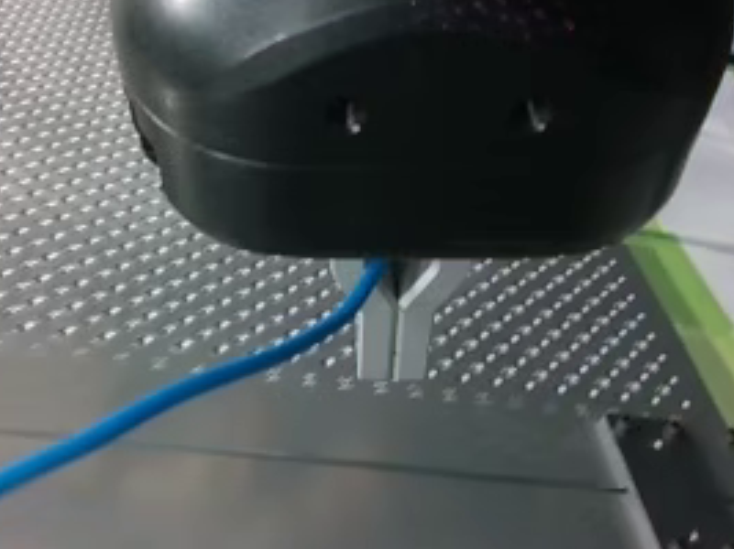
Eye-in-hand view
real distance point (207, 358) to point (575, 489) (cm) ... 20.3
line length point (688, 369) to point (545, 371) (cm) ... 10.5
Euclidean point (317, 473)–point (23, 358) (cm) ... 15.6
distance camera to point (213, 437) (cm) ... 39.6
